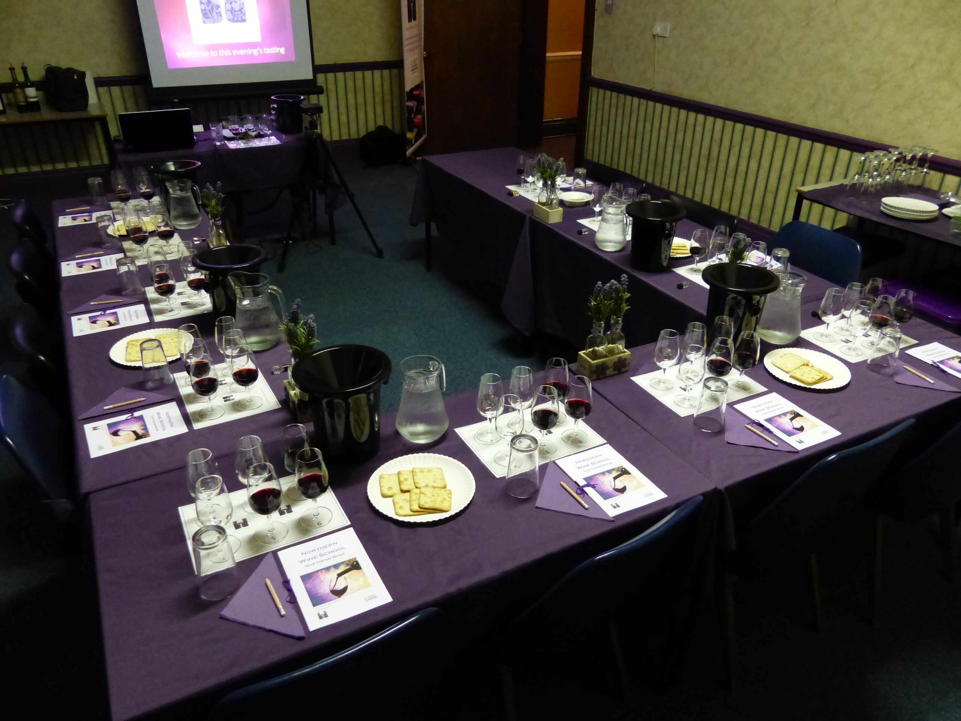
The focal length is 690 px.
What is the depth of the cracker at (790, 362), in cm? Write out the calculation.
Edges: (771, 361), (809, 362)
Physical span ≈ 11.9 cm
Span in the image = √((809 − 771)² + (362 − 361)²) = 38 px
Depth = focal length × physical span ÷ span in the image = 690 × 11.9 ÷ 38 = 216.1 cm
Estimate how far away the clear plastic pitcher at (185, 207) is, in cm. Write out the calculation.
Edges: (180, 179), (187, 229)
Physical span ≈ 23.2 cm
Span in the image = √((187 − 180)² + (229 − 179)²) = 50 px
Depth = focal length × physical span ÷ span in the image = 690 × 23.2 ÷ 50 = 320.2 cm
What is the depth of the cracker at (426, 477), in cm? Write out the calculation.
Edges: (412, 477), (445, 477)
Physical span ≈ 7.7 cm
Span in the image = 445 − 412 = 33 px
Depth = focal length × physical span ÷ span in the image = 690 × 7.7 ÷ 33 = 161.0 cm
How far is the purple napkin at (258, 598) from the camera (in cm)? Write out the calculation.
Edges: (240, 587), (304, 637)
Physical span ≈ 15.6 cm
Span in the image = √((304 − 240)² + (637 − 587)²) = 81 px
Depth = focal length × physical span ÷ span in the image = 690 × 15.6 ÷ 81 = 132.9 cm
